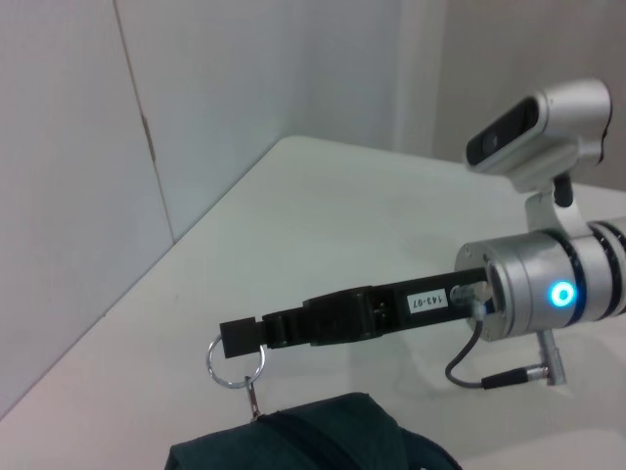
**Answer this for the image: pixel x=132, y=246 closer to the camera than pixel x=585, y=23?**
Yes.

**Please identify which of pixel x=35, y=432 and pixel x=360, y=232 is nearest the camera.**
Pixel x=35, y=432.

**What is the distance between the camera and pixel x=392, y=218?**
639 mm.

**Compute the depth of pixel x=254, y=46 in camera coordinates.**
650 mm.

